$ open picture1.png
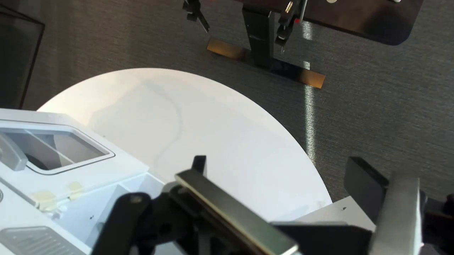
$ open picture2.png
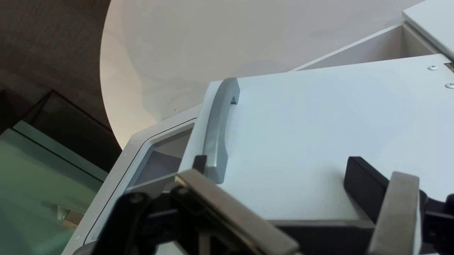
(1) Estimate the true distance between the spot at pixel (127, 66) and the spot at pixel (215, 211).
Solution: 0.50 m
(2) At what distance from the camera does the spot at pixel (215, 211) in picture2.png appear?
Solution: 0.09 m
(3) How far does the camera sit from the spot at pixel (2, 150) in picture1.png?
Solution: 0.37 m
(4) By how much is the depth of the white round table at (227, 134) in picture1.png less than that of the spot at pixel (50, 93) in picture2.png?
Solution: 0.98 m
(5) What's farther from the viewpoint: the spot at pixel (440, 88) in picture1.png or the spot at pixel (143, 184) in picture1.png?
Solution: The spot at pixel (440, 88) in picture1.png
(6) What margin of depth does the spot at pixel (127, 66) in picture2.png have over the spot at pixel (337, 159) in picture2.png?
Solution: 0.34 m
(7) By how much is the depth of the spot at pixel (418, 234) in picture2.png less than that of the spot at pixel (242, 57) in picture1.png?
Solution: 1.28 m
